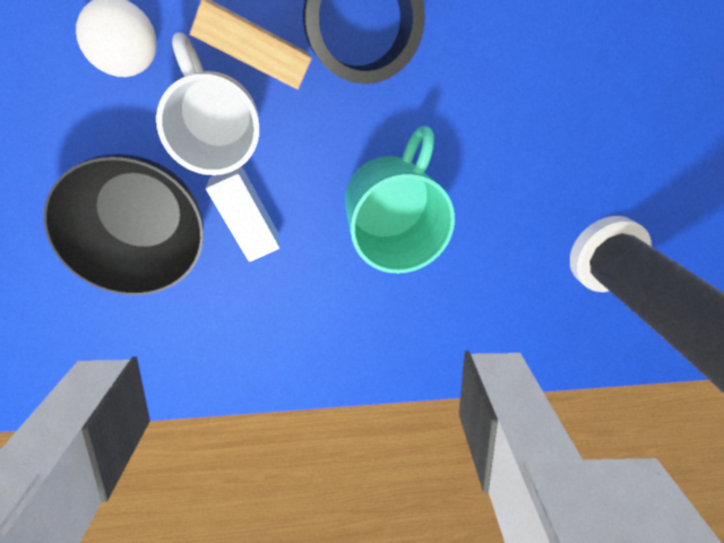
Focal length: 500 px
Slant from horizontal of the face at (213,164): 87 degrees
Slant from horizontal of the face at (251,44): 0 degrees
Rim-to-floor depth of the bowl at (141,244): 5 cm
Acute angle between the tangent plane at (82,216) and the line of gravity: 44 degrees
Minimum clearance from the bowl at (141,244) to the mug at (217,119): 2 cm
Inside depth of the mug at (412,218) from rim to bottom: 7 cm
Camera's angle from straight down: 29 degrees
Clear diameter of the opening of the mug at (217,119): 7 cm
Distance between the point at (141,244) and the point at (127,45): 19 cm
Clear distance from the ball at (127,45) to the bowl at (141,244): 6 cm
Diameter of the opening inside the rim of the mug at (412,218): 9 cm
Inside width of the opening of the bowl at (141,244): 13 cm
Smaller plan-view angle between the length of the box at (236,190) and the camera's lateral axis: 68 degrees
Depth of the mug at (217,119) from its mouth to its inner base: 6 cm
